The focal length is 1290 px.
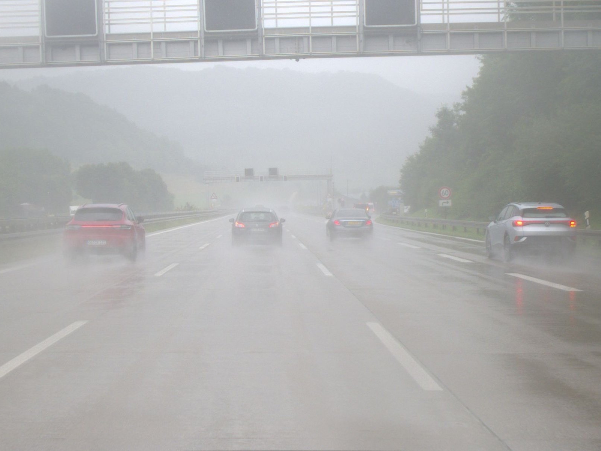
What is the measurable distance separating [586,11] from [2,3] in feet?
50.7

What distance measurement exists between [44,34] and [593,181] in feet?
94.7

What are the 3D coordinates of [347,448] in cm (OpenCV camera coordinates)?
(30, 142, 825)

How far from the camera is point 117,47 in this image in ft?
110

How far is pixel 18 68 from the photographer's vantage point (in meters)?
33.6

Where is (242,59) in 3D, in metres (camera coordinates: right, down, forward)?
(-1.53, -4.32, 33.69)

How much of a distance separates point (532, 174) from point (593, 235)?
98.2 feet

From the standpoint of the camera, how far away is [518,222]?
109 feet

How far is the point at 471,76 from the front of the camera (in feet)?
110

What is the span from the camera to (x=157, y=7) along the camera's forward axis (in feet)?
110

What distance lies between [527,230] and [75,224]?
38.3 ft

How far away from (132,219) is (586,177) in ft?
84.3

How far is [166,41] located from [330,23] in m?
4.33

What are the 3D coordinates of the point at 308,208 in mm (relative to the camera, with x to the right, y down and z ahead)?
(211, -459, 33838)

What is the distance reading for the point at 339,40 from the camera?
33711 millimetres

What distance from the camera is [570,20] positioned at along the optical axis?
34712mm

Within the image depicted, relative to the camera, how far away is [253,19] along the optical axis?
1317 inches

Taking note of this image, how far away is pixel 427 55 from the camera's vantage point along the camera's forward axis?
110ft
